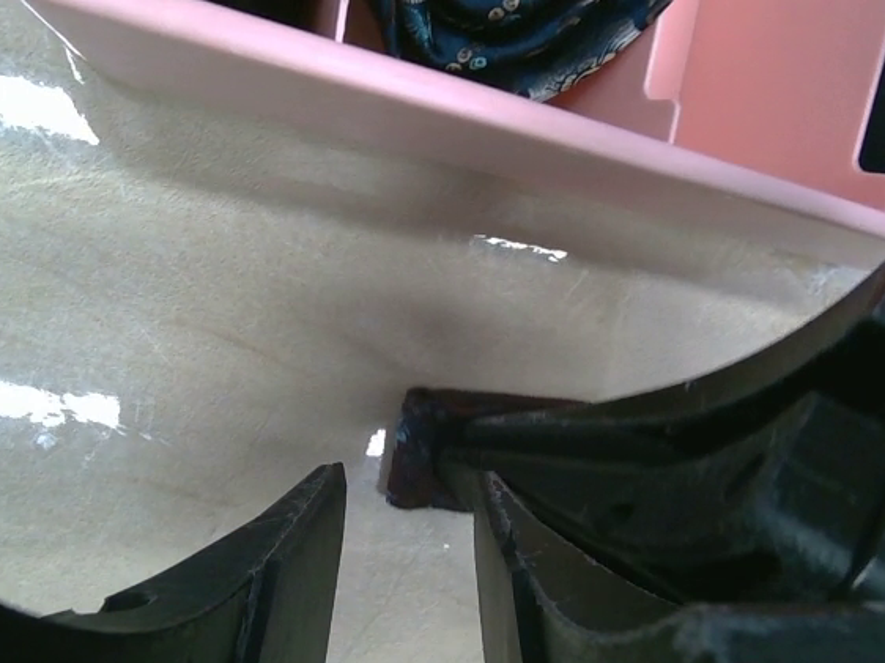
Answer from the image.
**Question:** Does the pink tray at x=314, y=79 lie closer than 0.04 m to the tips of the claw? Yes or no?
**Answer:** no

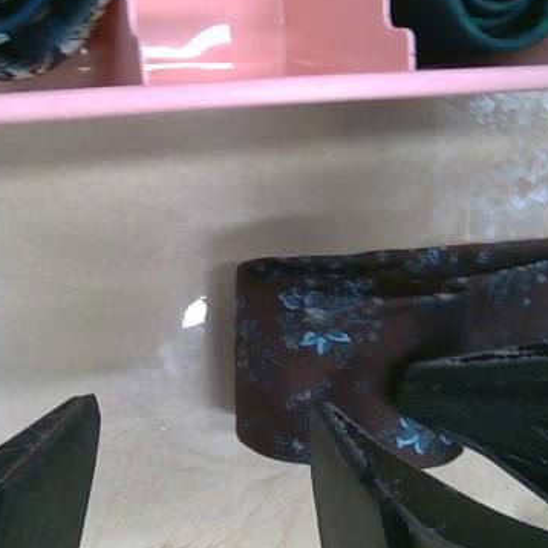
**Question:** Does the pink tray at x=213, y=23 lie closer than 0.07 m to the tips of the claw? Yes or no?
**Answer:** no

